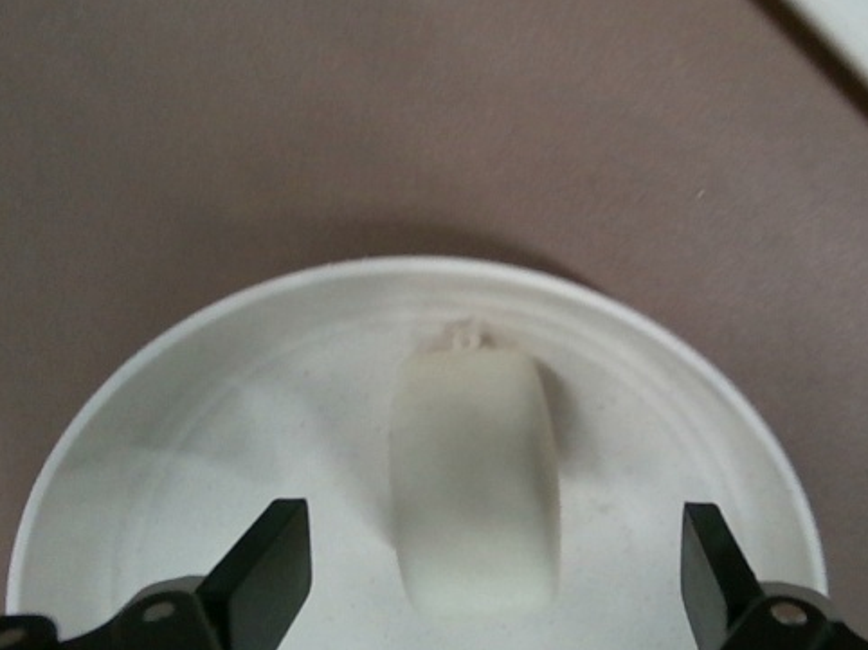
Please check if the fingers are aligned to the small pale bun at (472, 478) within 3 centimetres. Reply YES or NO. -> YES
